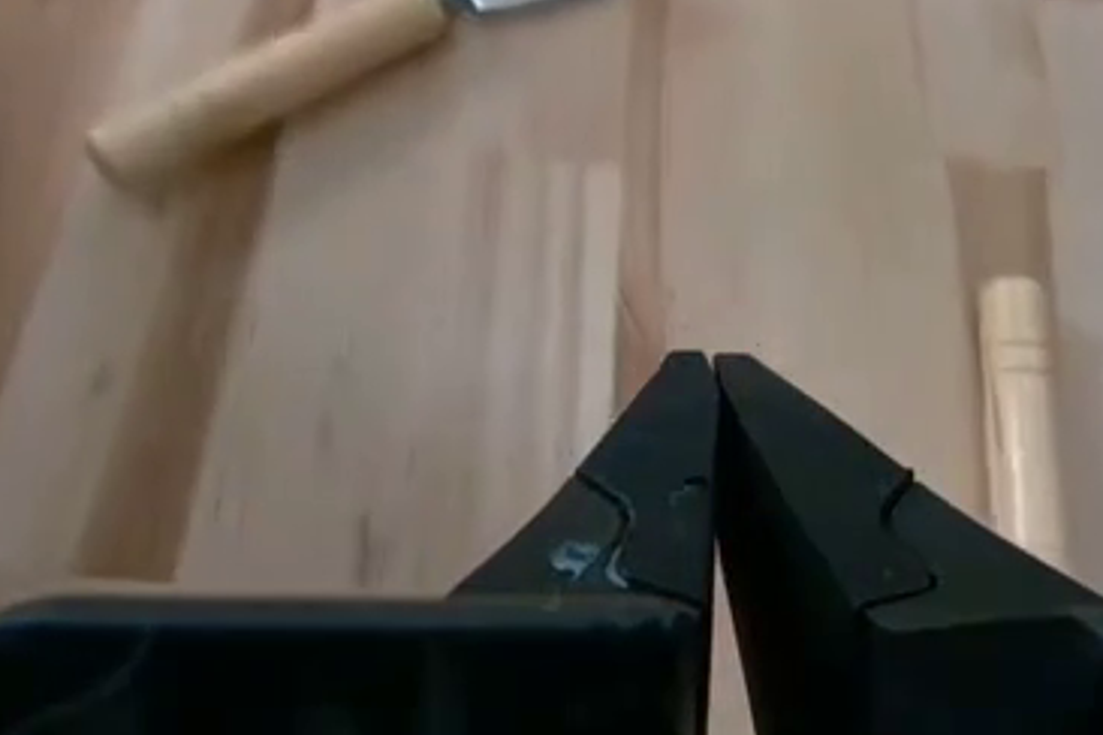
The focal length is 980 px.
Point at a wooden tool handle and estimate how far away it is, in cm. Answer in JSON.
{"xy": [314, 58], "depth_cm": 24.5}
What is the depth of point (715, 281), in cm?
25.5
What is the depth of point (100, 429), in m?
0.207
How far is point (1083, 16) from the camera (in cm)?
33.3
